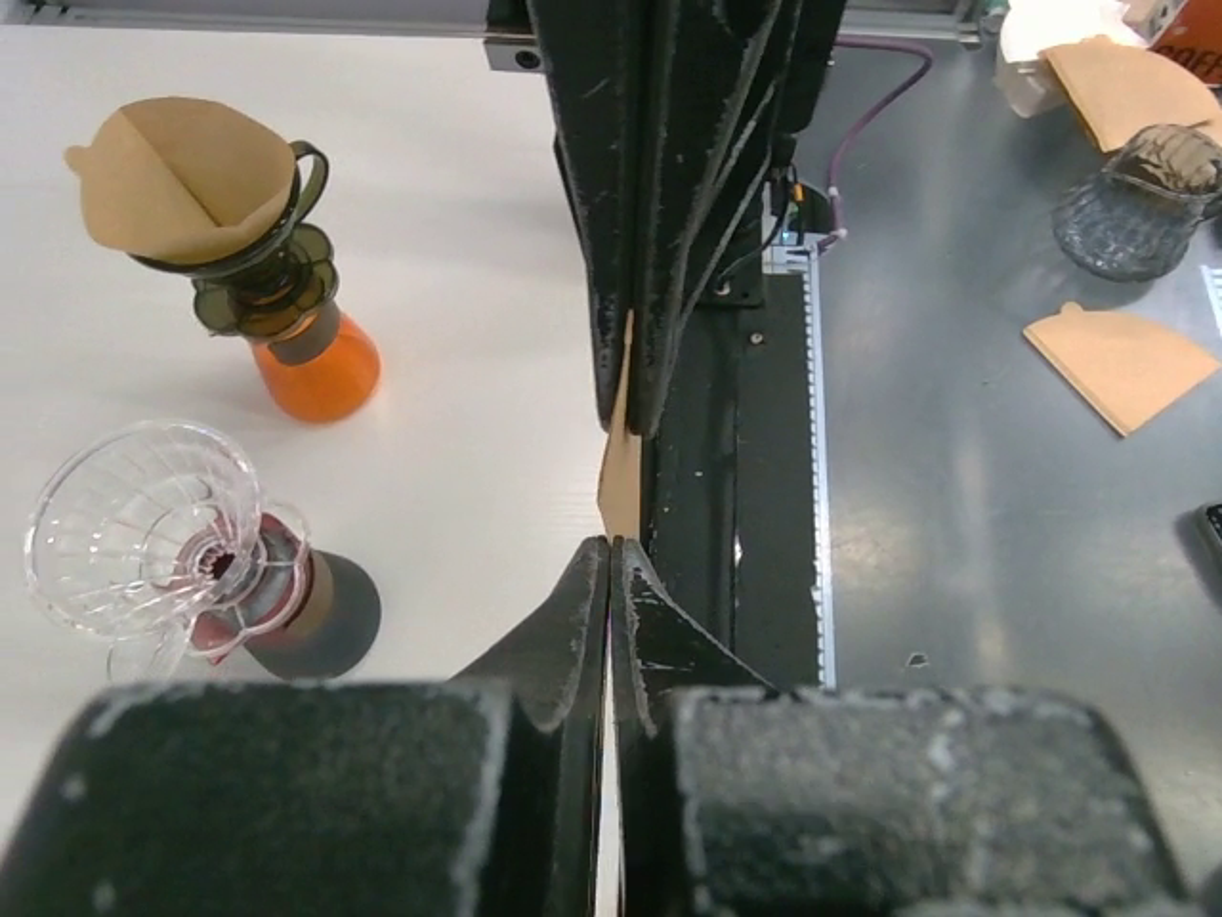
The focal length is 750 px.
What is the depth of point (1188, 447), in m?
0.574
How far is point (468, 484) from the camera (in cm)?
56.7
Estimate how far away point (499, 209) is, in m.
0.675
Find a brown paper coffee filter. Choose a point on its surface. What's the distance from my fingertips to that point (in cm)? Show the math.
Where the fingertips would meet: pixel (608, 552), depth ~ 14.9 cm
Brown paper coffee filter: pixel (184, 176), depth ~ 43.4 cm
Forward = object depth - fingertip depth = 43.4 - 14.9 = 28.5 cm
Right of the fingertips ~ -25.3 cm
Down from the fingertips ~ -18.6 cm
Distance = sqrt(forward**2 + right**2 + down**2) = sqrt(28.5**2 + (-25.3)**2 + (-18.6)**2) = 42.4 cm
